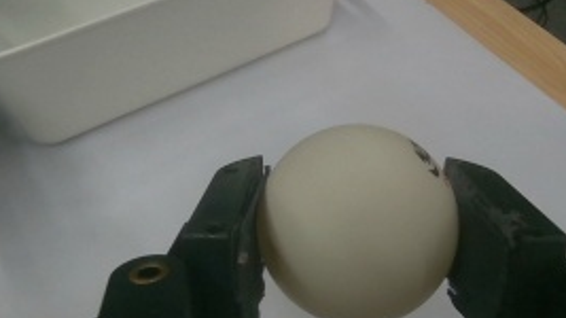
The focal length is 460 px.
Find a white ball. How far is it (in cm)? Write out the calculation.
Position in the image: (359, 206)
Opposite edges: (259, 224), (456, 224)
Span in pixels = 456 - 259 = 197 px
True span ≈ 3.7 cm
Distance from the camera = focal length * true span / span in pixels = 460 * 3.7 / 197 = 8.6 cm
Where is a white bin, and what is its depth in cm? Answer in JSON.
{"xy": [100, 39], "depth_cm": 28.7}
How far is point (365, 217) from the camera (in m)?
0.081
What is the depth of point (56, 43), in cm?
26.9
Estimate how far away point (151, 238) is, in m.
0.303
